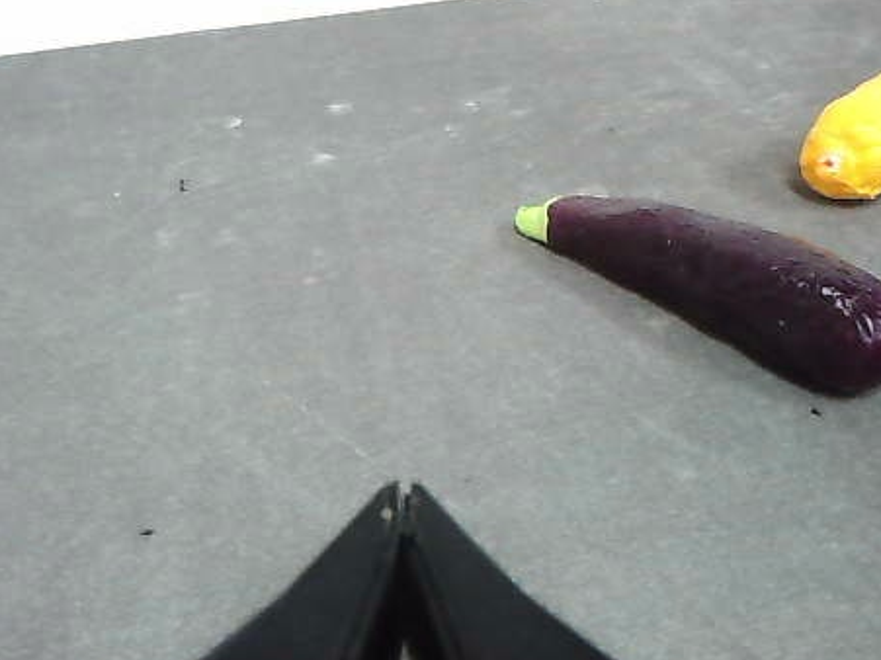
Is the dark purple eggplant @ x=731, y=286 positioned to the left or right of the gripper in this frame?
Should be right.
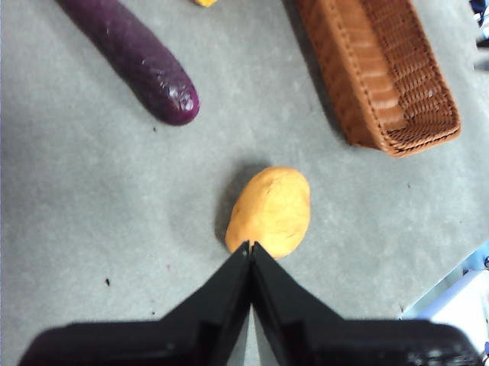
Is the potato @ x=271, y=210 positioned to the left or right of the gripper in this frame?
Should be right.
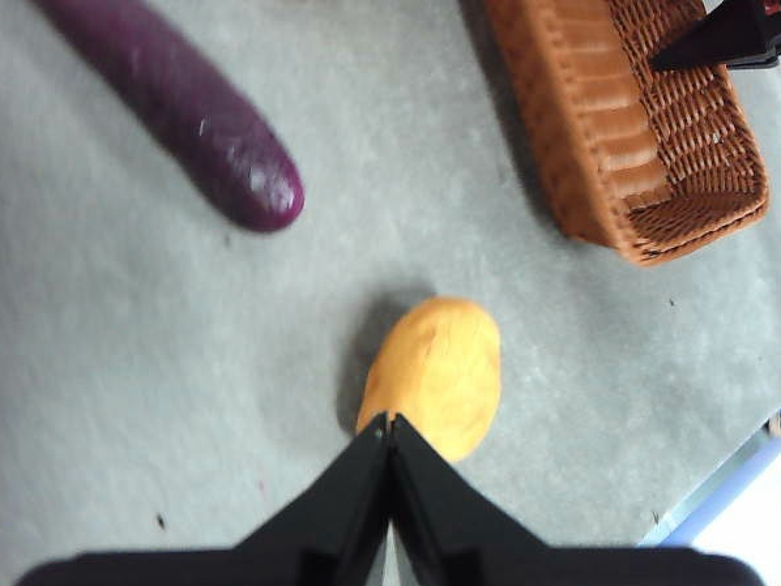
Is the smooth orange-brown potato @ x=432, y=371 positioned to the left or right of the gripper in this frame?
Should be right.
